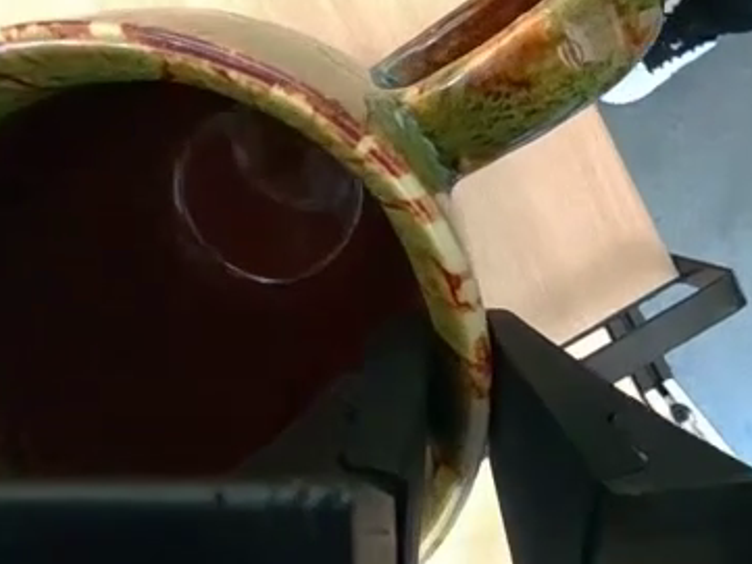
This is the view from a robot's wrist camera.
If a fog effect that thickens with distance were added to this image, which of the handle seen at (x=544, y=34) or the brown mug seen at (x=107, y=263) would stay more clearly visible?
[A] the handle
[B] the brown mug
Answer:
[A]
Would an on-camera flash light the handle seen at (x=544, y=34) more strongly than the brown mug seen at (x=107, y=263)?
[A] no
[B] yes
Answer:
[B]
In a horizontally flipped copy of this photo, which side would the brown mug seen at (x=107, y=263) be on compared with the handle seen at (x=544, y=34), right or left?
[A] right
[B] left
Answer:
[A]
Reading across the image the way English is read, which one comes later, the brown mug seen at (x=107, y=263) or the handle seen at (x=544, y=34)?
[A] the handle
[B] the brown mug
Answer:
[A]
